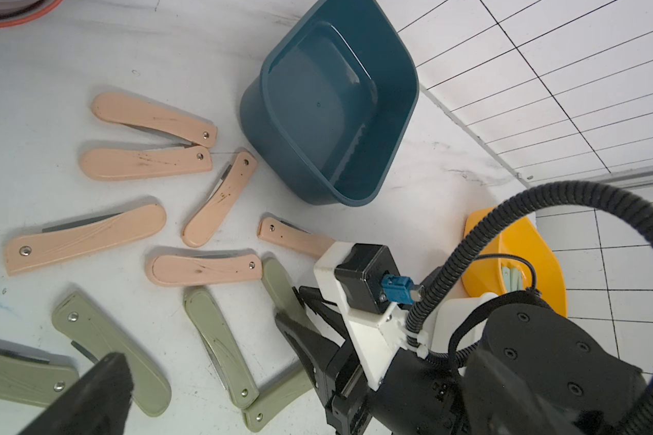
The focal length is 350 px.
In which direction and by how much should the end effector translate sideways to align with the bowl at (328, 102) (millimetres)? Leave out the unit. Count left as positive. -49
Moving forward 700 mm along where it's aimed, does the hand stay short of the bowl at (328, 102)? no
